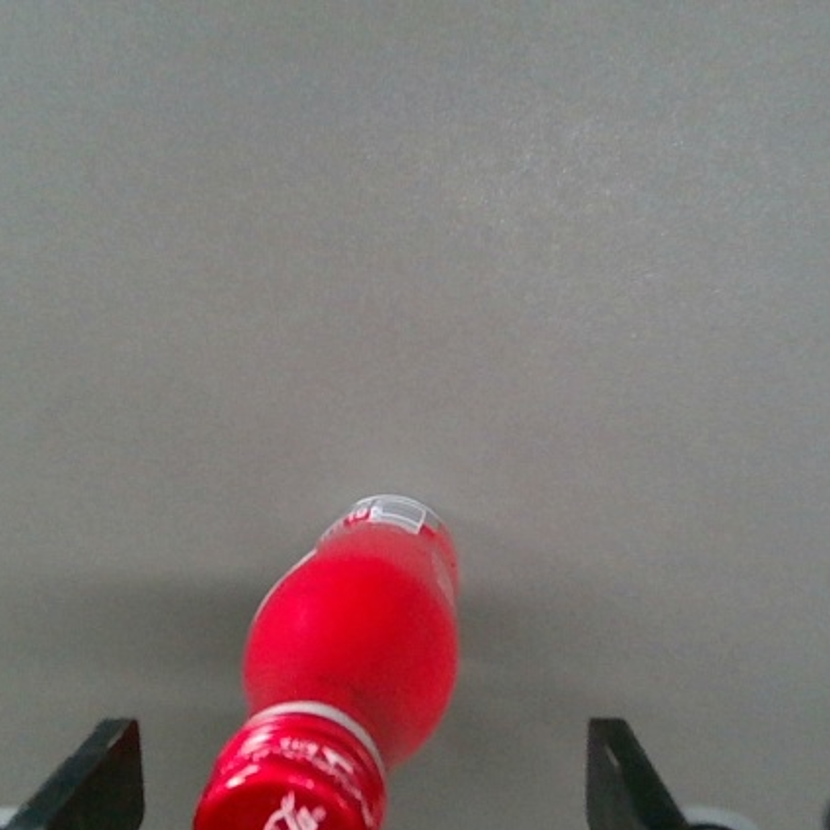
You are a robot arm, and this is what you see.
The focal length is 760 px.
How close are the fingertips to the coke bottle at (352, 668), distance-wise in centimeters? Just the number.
2.8
